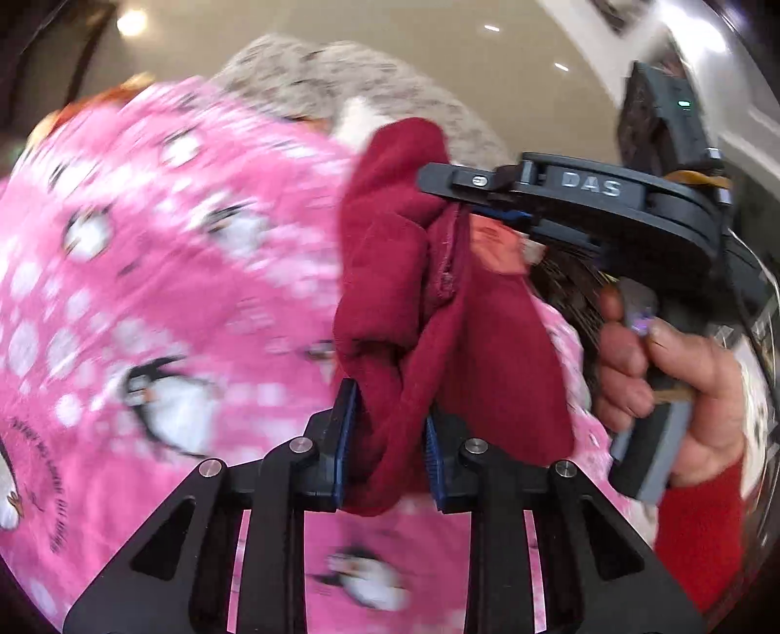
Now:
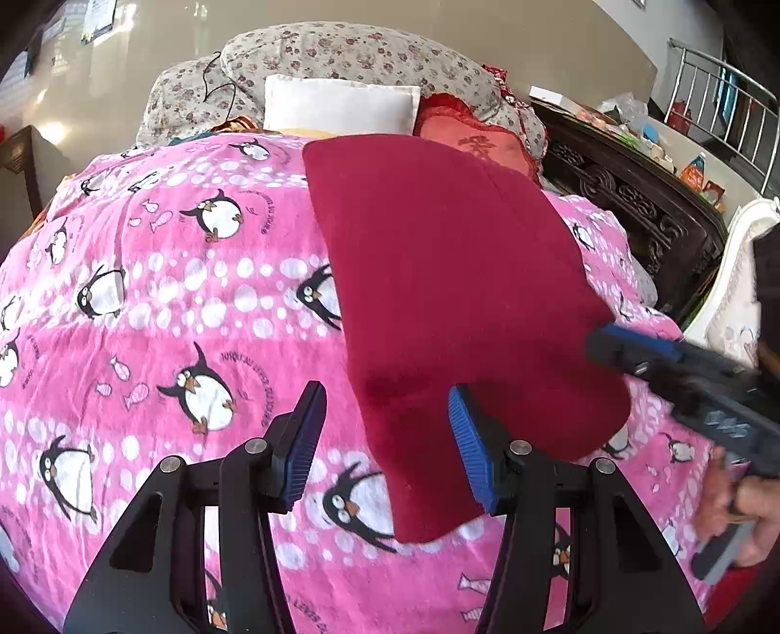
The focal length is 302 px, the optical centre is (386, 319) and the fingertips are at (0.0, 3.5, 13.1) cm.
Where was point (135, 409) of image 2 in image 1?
[276, 359]
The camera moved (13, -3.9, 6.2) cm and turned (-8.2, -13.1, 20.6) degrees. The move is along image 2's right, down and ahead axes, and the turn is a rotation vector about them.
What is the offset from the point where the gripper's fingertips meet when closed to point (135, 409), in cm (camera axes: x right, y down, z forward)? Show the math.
In image 1: (276, 359)
Lens distortion: too large to triangulate
Depth ~ 12.7 cm
Right of the camera ~ -14.9 cm
Down from the camera ~ 5.4 cm
Offset = (right, down, depth) - fingertips = (-14.9, 5.4, 12.7) - (0.0, 3.5, 13.1) = (-14.9, 1.9, -0.4) cm
Would closing now pinch that exact spot? no
